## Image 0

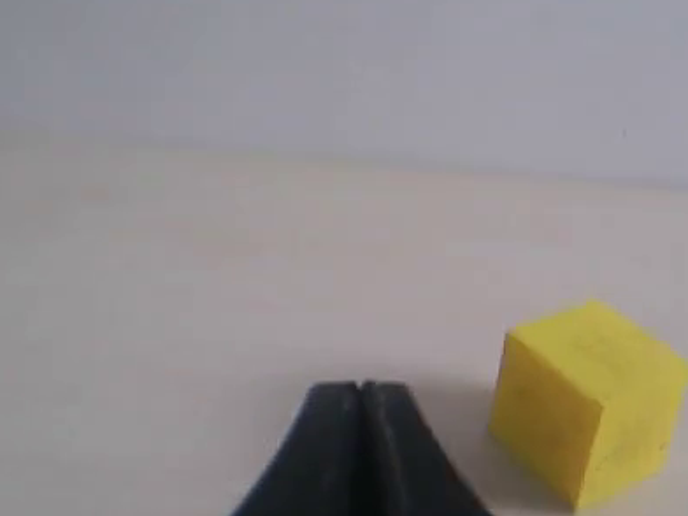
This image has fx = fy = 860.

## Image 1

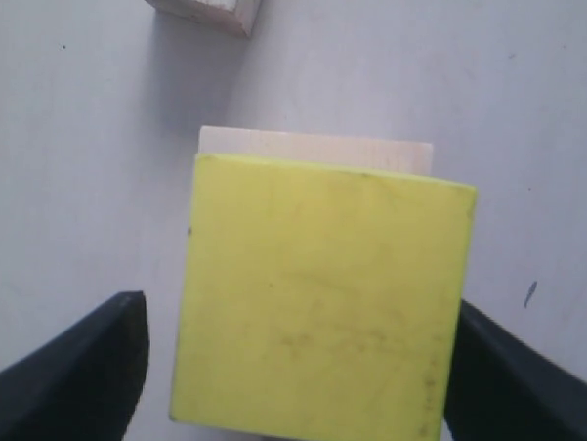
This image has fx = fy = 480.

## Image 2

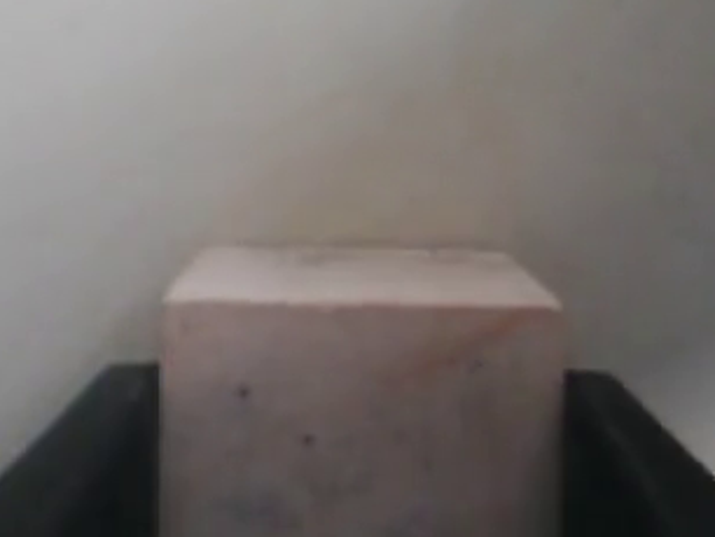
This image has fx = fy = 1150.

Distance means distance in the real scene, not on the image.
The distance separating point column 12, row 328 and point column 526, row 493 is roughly 3.0 inches.
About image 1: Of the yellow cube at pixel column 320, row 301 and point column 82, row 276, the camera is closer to the yellow cube at pixel column 320, row 301.
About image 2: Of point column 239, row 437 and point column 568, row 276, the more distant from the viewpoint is point column 568, row 276.
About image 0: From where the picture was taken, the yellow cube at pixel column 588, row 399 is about 14.5 inches away.
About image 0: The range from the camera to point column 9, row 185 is 24.4 inches.
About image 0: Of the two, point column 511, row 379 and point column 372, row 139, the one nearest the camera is point column 511, row 379.
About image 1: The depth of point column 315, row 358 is 4.2 inches.
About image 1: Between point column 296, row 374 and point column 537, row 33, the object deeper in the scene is point column 537, row 33.
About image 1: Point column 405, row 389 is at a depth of 4.2 inches.
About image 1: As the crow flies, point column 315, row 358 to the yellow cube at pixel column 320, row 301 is 0.5 inches.
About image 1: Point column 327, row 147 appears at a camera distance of 6.2 inches.
